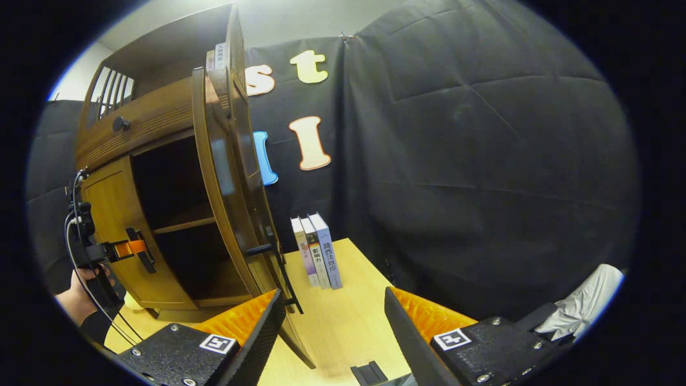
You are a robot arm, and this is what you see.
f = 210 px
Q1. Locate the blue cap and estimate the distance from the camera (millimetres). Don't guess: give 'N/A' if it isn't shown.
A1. N/A

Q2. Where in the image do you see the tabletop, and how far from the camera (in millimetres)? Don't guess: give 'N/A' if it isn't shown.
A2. (343, 324), 437 millimetres

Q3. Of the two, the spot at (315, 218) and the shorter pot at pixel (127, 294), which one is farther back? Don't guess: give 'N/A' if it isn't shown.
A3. N/A

